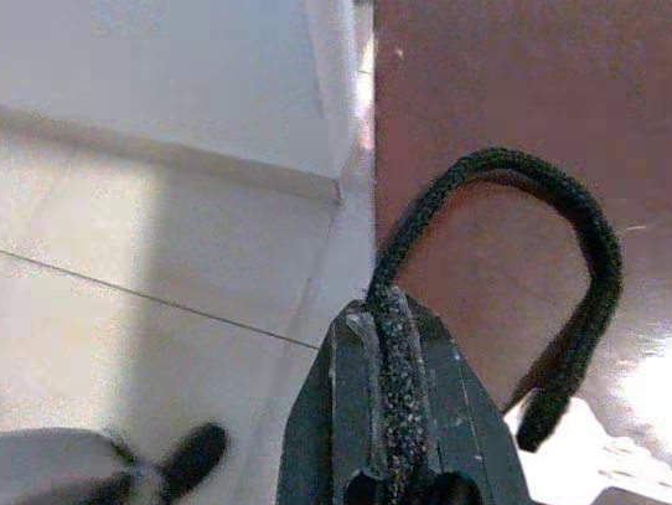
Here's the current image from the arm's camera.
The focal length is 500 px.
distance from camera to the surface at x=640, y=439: 0.101 metres
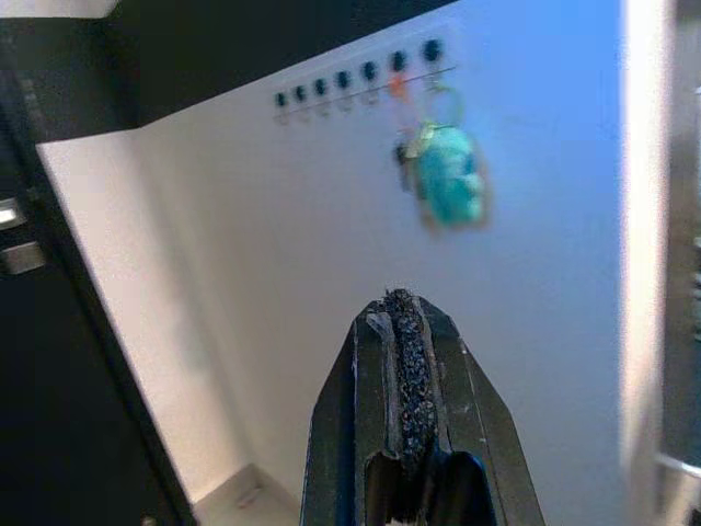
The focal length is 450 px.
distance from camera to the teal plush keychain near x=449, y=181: 0.412 metres
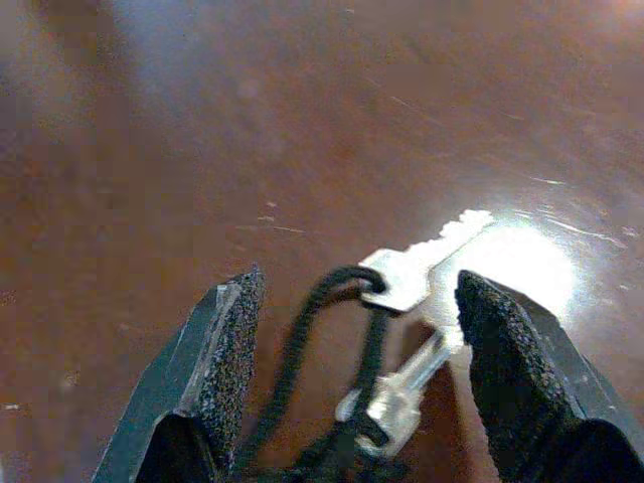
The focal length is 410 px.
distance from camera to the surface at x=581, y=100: 0.168 metres
